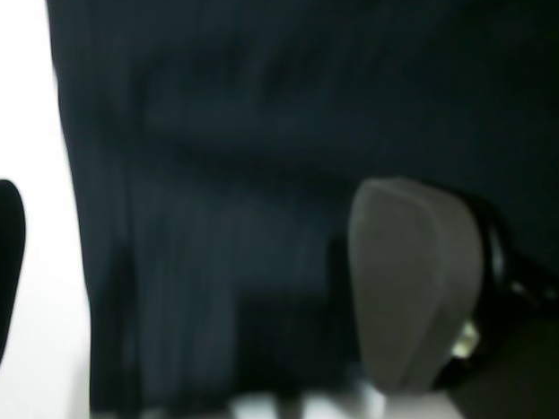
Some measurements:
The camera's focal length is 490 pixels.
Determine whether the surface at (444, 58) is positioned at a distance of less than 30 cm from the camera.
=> Yes.
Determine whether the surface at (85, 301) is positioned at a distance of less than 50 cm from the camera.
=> Yes.
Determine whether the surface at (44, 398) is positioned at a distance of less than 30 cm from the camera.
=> Yes.
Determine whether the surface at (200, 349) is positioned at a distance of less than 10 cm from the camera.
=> No.
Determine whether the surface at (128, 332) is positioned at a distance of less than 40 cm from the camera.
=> Yes.
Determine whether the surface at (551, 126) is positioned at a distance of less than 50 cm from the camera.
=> Yes.
